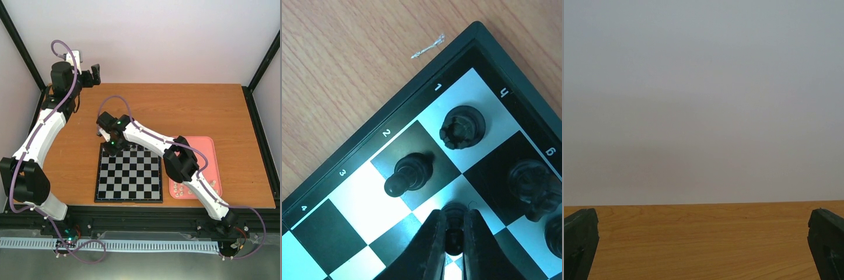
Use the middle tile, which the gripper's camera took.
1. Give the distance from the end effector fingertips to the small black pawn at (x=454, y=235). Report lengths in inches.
The fingertips are 0.4 in from the small black pawn at (x=454, y=235).
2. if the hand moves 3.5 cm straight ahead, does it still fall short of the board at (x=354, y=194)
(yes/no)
no
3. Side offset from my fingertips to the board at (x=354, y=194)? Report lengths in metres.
For the board at (x=354, y=194): 0.050 m left.
